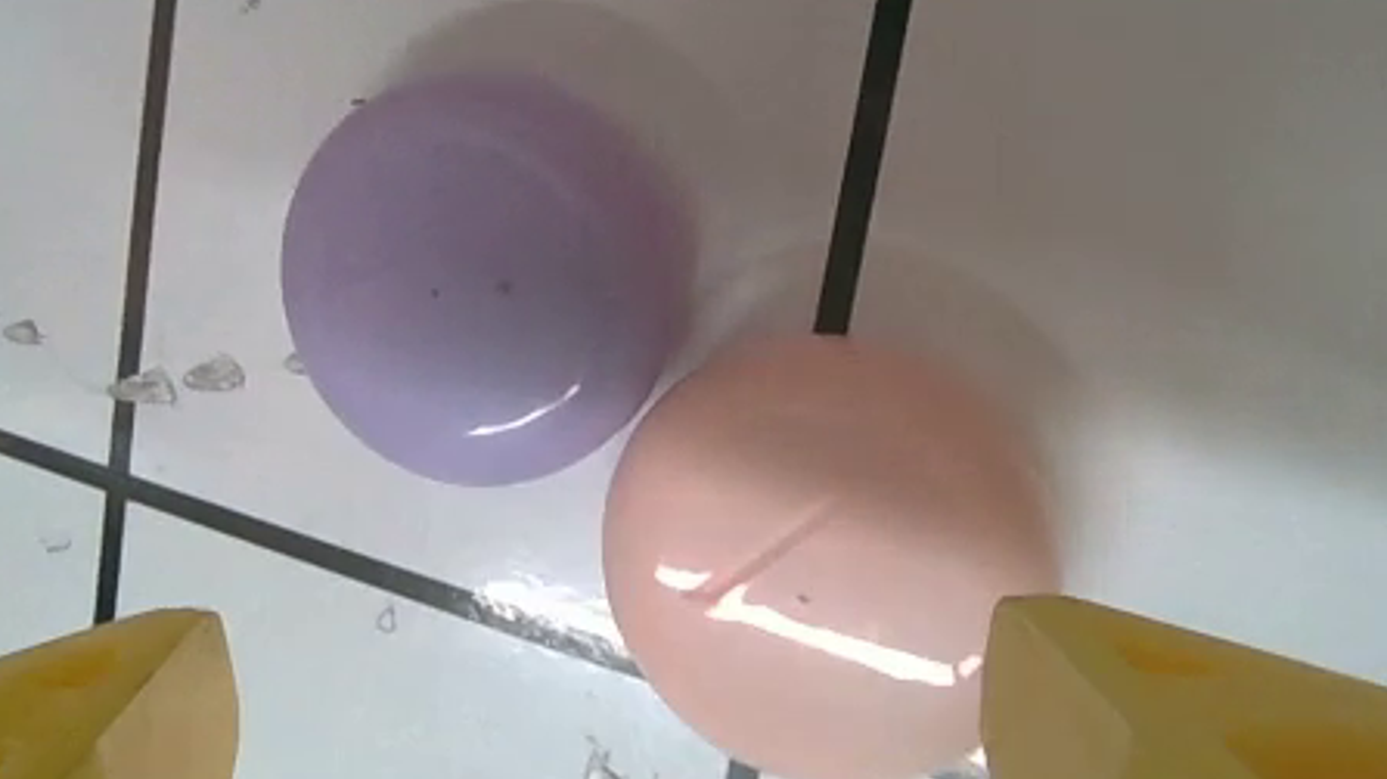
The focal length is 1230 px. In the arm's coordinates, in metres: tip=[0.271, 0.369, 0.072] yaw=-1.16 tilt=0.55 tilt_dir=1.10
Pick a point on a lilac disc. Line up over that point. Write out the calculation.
Lilac disc: pixel (488, 246)
Where the gripper would land: (751, 509)
Error right in the image ≈ -0.029 m
Error up in the image ≈ 0.029 m
Image right, in the arm's axes = (cos(yaw), sin(yaw)) = (cos(-1.16), sin(-1.16)) = (0.399, -0.917)
Image up, in the arm's axes = (-sin(yaw), cos(yaw)) = (0.917, 0.399)
Move = error right · image right + error up · image up = -0.029 · (0.399, -0.917) + 0.029 · (0.917, 0.399) = (0.015, 0.038) m
Target = tip + move = (0.271, 0.369) + (0.015, 0.038) = (0.286, 0.407) m
Length of the move = √(0.015² + 0.038²) = 0.041 m
Lined up already (within 0.02 m)? 0.041 ≥ 0.02, so no
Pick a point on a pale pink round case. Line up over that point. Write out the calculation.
Pale pink round case: pixel (823, 510)
Where the gripper would land: (751, 509)
Error right in the image ≈ 0.007 m
Error up in the image ≈ 0.000 m
Image right, in the arm's axes = (cos(yaw), sin(yaw)) = (cos(-1.16), sin(-1.16)) = (0.399, -0.917)
Image up, in the arm's axes = (-sin(yaw), cos(yaw)) = (0.917, 0.399)
Move = error right · image right + error up · image up = 0.007 · (0.399, -0.917) + 0.000 · (0.917, 0.399) = (0.003, -0.006) m
Target = tip + move = (0.271, 0.369) + (0.003, -0.006) = (0.274, 0.363) m
Length of the move = √(0.003² + (-0.006)²) = 0.007 m
Lined up already (within 0.02 m)? 0.007 < 0.02, so yes
